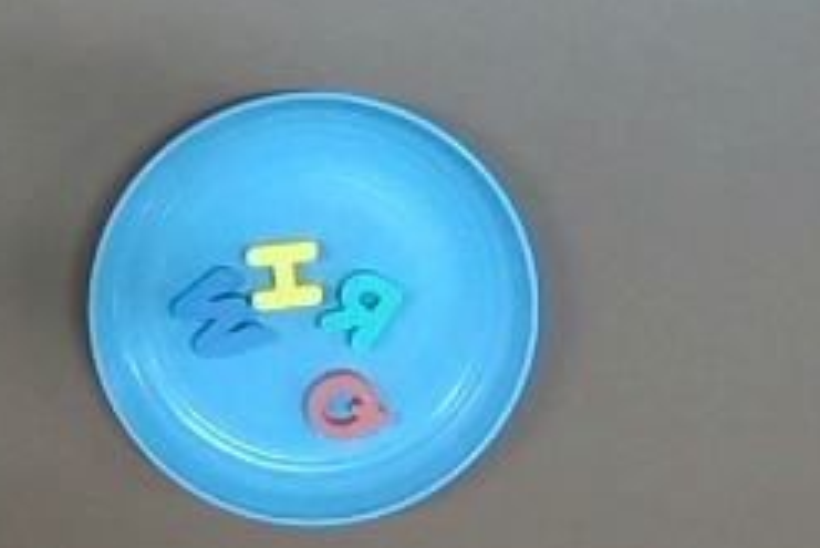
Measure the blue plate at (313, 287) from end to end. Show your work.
True span ≈ 19.5 cm
Edges: (91, 308), (536, 308)
Apparent span = 536 − 91 = 445 px
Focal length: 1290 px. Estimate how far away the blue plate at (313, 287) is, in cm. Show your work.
Depth = focal length × true span / apparent span = 1290 × 19.5 / 445 = 56.5 cm
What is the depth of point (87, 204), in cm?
57.5
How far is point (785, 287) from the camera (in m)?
0.589
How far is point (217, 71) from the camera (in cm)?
56.5
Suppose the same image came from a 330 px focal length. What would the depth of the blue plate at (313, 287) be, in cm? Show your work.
Depth = focal length × true span / apparent span = 330 × 19.5 / 445 = 14.5 cm
